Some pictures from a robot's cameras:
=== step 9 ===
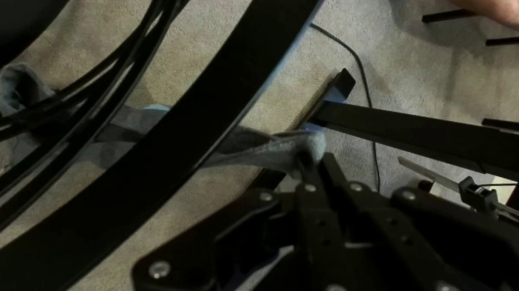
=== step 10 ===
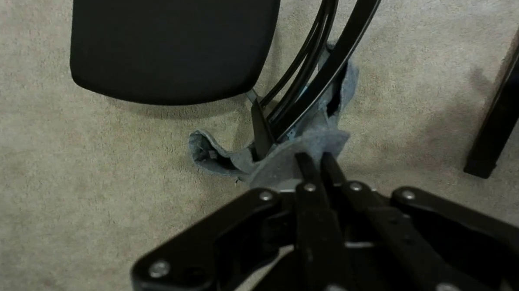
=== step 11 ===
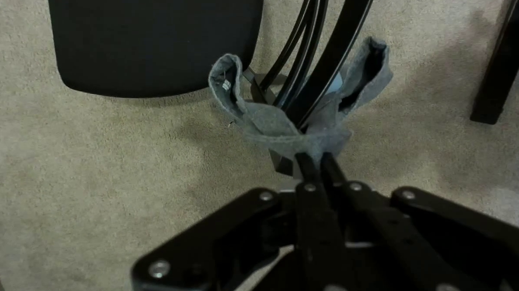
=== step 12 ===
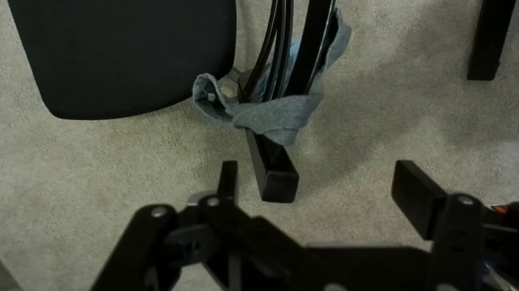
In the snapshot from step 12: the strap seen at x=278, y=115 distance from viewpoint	0.25 m.
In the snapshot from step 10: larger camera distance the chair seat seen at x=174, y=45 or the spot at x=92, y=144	The spot at x=92, y=144.
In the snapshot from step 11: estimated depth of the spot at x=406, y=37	1.01 m.
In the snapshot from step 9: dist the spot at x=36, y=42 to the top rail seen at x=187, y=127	0.86 m.
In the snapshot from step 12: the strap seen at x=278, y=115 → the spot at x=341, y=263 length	0.17 m.
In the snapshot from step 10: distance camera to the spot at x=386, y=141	1.09 m.
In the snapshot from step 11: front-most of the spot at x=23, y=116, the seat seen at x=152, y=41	The seat seen at x=152, y=41.
